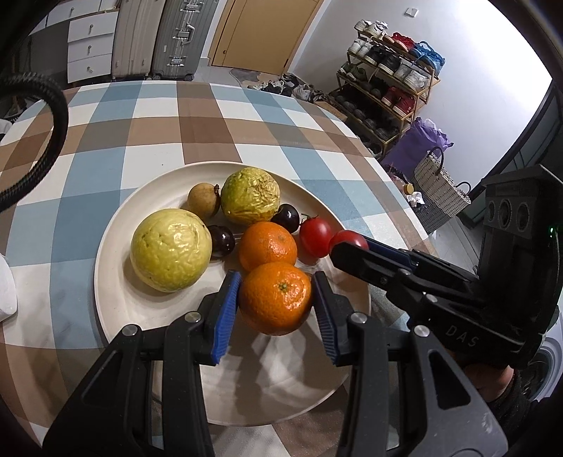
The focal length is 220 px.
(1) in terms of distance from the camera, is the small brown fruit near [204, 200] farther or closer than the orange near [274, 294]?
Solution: farther
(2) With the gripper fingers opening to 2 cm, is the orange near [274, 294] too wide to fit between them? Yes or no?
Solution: yes
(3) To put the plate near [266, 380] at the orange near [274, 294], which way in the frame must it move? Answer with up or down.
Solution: up
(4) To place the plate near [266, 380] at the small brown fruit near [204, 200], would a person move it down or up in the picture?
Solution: up
